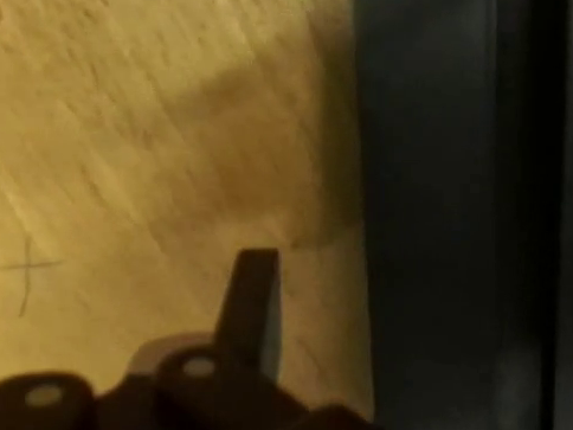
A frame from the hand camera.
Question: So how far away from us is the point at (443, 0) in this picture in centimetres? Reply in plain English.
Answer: Measured from the camera, the point at (443, 0) is 14.6cm away.

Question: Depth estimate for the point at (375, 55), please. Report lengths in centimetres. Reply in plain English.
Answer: The point at (375, 55) has a depth from the camera of 15.1cm.

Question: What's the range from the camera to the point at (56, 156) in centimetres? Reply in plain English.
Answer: The range from the camera to the point at (56, 156) is 18.2cm.

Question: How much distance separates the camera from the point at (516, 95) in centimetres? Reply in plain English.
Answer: In camera coordinates, the point at (516, 95) has a depth of 15.8cm.

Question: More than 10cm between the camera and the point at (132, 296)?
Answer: yep

